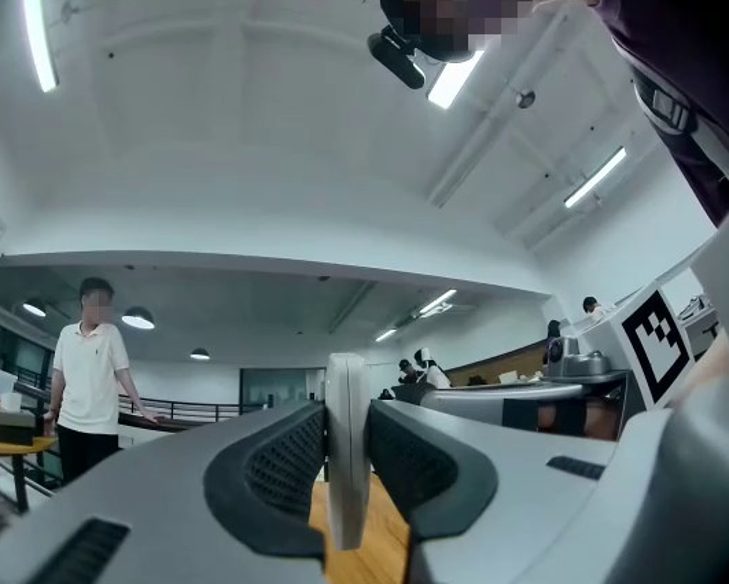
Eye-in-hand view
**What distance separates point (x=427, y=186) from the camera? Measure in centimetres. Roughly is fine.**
330 centimetres

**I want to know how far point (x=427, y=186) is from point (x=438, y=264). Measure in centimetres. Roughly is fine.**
161 centimetres

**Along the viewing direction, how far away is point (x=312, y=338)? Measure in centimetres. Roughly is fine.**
775 centimetres

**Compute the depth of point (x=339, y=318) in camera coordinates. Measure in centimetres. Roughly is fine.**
668 centimetres

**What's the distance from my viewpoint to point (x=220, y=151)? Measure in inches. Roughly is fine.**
82 inches

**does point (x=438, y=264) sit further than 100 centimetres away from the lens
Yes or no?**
Yes

